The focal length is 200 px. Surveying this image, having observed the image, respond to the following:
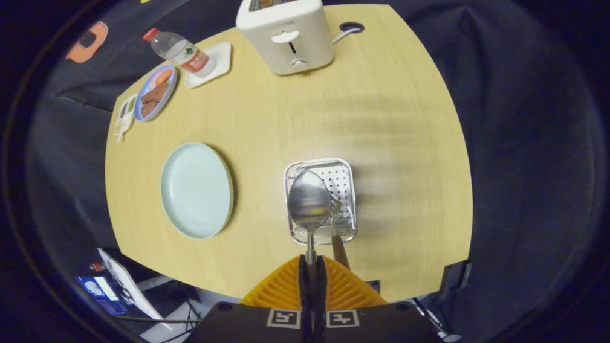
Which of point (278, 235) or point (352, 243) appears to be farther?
point (278, 235)

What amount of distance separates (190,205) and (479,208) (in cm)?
56.1

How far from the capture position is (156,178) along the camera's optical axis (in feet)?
1.26

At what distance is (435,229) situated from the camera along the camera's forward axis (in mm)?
255

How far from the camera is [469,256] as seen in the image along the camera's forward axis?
0.23 m

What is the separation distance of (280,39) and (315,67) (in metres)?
0.11

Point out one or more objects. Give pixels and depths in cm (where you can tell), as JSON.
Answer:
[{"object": "small white dish", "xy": [125, 113]}, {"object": "wire cutlery holder", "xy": [341, 180]}, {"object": "table", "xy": [395, 133], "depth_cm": 29.0}, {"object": "fork", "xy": [338, 229]}, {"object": "water bottle", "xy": [181, 51]}, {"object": "white toaster", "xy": [286, 27]}]

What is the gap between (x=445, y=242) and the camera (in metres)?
0.25

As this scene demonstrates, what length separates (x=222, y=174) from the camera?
0.33m

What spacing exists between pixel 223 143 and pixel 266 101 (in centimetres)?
12.1

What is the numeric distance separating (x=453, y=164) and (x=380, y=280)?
259 millimetres

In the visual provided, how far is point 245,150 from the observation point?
33.8cm

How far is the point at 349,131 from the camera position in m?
0.31

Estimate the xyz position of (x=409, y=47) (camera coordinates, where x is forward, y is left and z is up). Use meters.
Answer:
(0.291, -0.222, 0.316)

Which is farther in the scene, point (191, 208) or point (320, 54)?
point (191, 208)

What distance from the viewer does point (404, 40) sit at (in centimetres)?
29.4

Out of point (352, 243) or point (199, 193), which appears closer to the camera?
point (352, 243)

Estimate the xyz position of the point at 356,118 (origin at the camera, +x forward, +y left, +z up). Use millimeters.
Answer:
(306, -84, 103)
